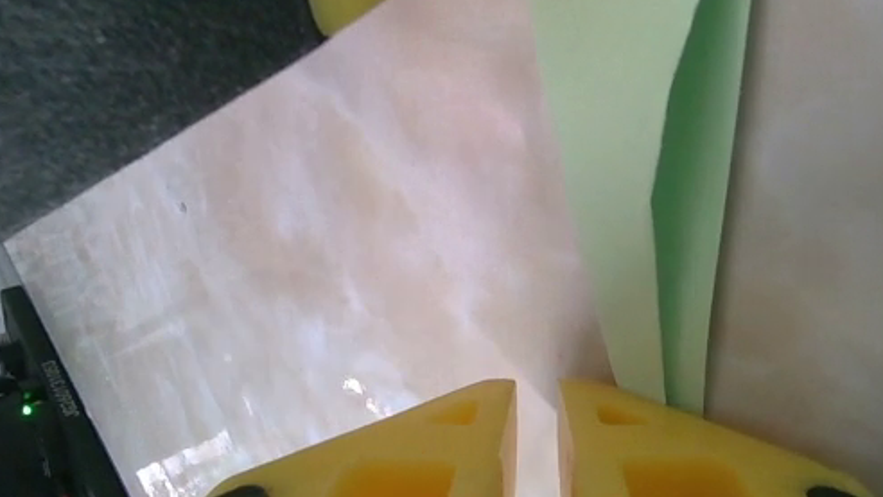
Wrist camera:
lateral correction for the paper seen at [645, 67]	right
